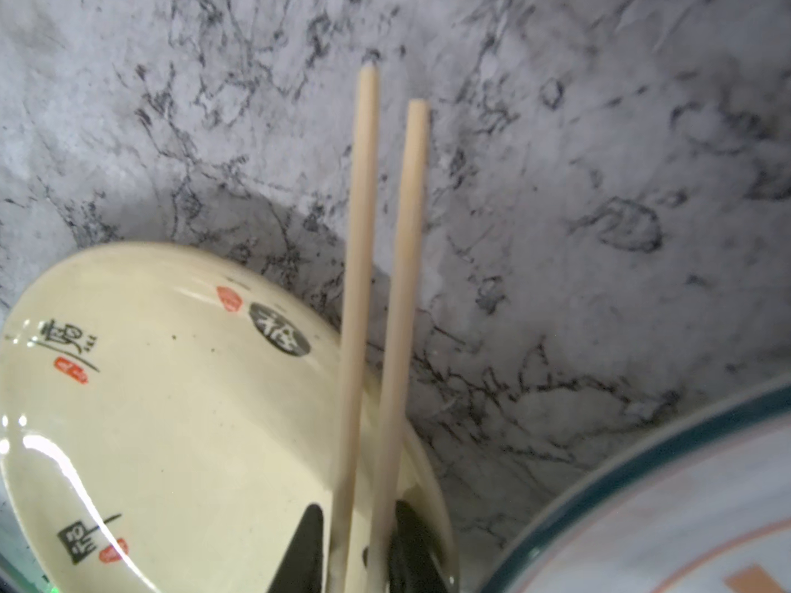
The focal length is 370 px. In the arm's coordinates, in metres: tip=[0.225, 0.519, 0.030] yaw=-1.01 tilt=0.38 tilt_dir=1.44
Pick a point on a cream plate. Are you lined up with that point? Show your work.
Cream plate: at (164, 370)
Where the gripper would land: (358, 528)
Offset right in the picture ≈ -0.062 m
Offset up in the picture ≈ 0.032 m
Picture right, in the arm's axes = (cos(yaw), sin(yaw)) = (cos(-1.01), sin(-1.01)) = (0.532, -0.847)
Picture up, in the arm's axes = (-sin(yaw), cos(yaw)) = (0.847, 0.532)
Move = offset right × picture right + offset up × picture up = -0.062 × (0.532, -0.847) + 0.032 × (0.847, 0.532) = (-0.006, 0.070) m
Target = tip + move = (0.225, 0.519) + (-0.006, 0.070) = (0.219, 0.589) m
Distance to move = √((-0.006)² + 0.070²) = 0.070 m
Lined up (within 0.02 m)? 0.070 ≥ 0.02, so no
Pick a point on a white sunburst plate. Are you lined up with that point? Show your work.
White sunburst plate: at (728, 546)
Where the gripper would land: (358, 528)
Offset right in the picture ≈ 0.076 m
Offset up in the picture ≈ 0.012 m (measured in the arm's xy plane; from this camera angle, the point appears below the landing spot)
Picture right, in the arm's axes = (cos(yaw), sin(yaw)) = (cos(-1.01), sin(-1.01)) = (0.532, -0.847)
Picture up, in the arm's axes = (-sin(yaw), cos(yaw)) = (0.847, 0.532)
Move = offset right × picture right + offset up × picture up = 0.076 × (0.532, -0.847) + 0.012 × (0.847, 0.532) = (0.051, -0.058) m
Target = tip + move = (0.225, 0.519) + (0.051, -0.058) = (0.276, 0.461) m
Distance to move = √(0.051² + (-0.058)²) = 0.077 m
Lined up (within 0.02 m)? 0.077 ≥ 0.02, so no
